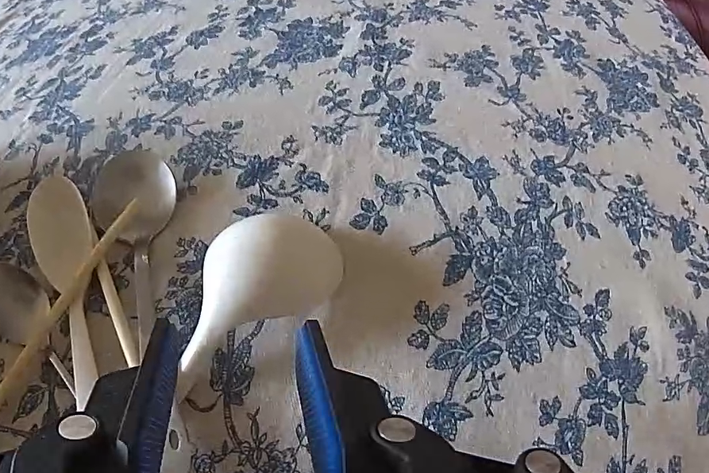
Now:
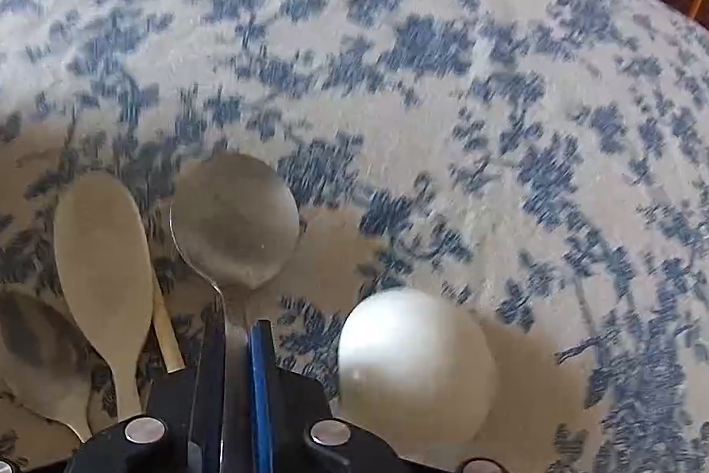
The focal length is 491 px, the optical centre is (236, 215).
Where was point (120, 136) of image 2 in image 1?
[68, 158]
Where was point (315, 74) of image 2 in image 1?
[209, 84]
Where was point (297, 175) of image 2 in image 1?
[191, 158]
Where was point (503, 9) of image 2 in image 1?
out of view
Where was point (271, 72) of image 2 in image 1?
[175, 91]
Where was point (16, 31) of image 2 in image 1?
out of view
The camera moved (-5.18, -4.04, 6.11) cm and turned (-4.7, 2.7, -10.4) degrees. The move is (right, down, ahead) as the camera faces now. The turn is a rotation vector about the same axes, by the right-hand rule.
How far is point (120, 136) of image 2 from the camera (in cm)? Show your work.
Match in image 1: (68, 158)
Lens distortion: too large to triangulate
Estimated depth ≈ 20.5 cm
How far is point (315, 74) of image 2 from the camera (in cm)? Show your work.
Match in image 1: (209, 84)
Lens distortion: small
With the camera's turn undone = (209, 84) rotated by (4.7, -2.7, 10.4) degrees = (213, 35)
Parallax in x = 213 − 315 = -102 px
Pixels from centre = 213 − 236 = -23 px
Depth = (focal length × move right − pixels from centre × move ahead) ÷ parallax = (491 × (-5.18) − (-23) × 6.11) ÷ (-102) = (-2543.38 − (-140.53)) ÷ (-102) = -2402.85 ÷ (-102) = 23.6 cm
